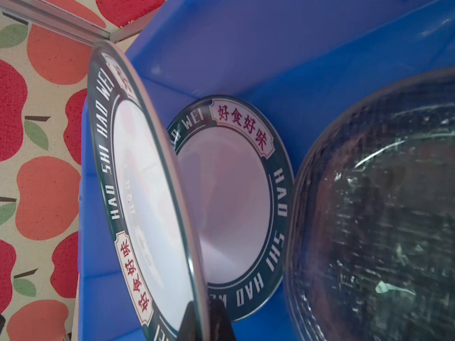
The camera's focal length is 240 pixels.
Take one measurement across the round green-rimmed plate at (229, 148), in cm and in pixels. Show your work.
Physical size: about 15.2 cm
Opposite edges: (216, 95), (267, 299)
Size in the image = sqrt((267 - 216)^2 + (299 - 95)^2) = 210 px
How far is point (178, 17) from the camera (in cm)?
12.9
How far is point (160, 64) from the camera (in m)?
0.17
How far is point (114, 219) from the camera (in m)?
0.21
